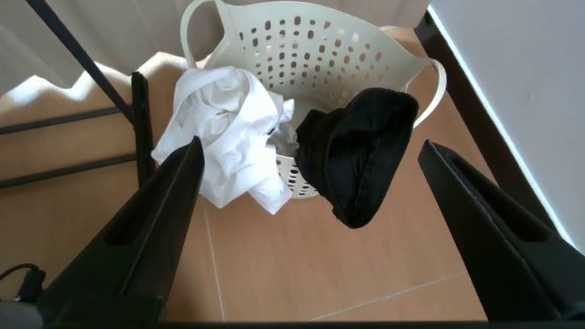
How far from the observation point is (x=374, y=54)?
0.674 m

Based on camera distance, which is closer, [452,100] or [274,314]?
[274,314]

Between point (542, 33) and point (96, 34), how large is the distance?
108.8cm

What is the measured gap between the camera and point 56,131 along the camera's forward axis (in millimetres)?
864

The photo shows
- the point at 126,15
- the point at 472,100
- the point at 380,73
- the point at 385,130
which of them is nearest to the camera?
the point at 385,130

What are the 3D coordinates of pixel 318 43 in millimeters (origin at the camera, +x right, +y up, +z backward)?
(71, 302, -743)

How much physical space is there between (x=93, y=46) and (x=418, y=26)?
104.9 cm

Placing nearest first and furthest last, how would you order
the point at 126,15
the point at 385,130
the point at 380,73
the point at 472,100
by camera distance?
1. the point at 385,130
2. the point at 380,73
3. the point at 126,15
4. the point at 472,100

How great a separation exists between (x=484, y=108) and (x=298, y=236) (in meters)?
0.668

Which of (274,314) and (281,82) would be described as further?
(281,82)

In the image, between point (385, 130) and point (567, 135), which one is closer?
point (385, 130)

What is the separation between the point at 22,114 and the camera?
2.892 feet

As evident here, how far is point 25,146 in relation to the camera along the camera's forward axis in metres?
0.838

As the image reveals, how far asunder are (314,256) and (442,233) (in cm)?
36.0

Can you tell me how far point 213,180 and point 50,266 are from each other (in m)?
0.536

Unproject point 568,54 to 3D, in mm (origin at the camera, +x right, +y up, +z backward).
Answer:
(605, 240, -644)

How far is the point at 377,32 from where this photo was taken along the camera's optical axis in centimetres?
63.9

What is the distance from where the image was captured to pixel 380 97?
1.692ft

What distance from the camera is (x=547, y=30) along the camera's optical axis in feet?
2.203

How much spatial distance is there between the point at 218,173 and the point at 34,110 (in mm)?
773

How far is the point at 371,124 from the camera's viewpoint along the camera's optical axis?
1.753 feet

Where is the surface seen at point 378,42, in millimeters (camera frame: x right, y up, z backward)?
(194, 267, -651)

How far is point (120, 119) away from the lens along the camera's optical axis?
89.0 cm
